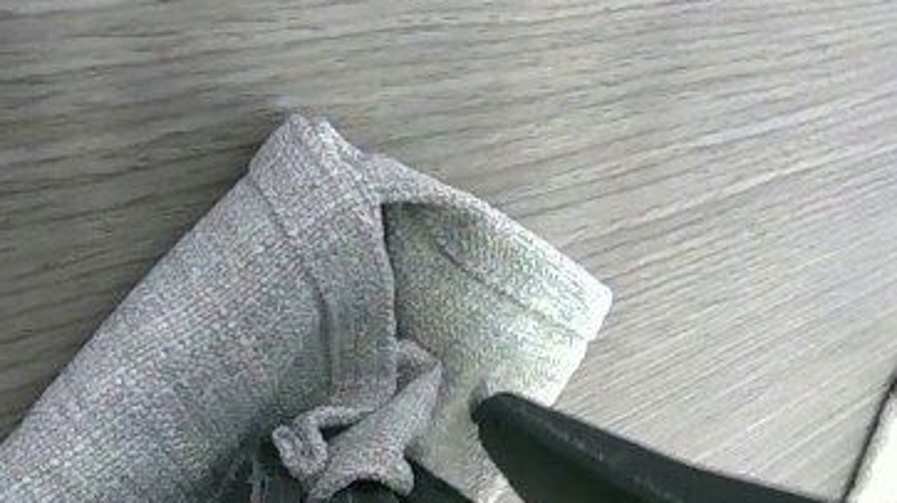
Along the gripper's forward direction, how far do the fingertips have left to the cloth seen at x=348, y=303? Tell me briefly. 0.007 meters.
What lateral offset do the fingertips have to make up to be aligned with the cloth seen at x=348, y=303? Tell me briefly. 0.006 meters right, roughly.
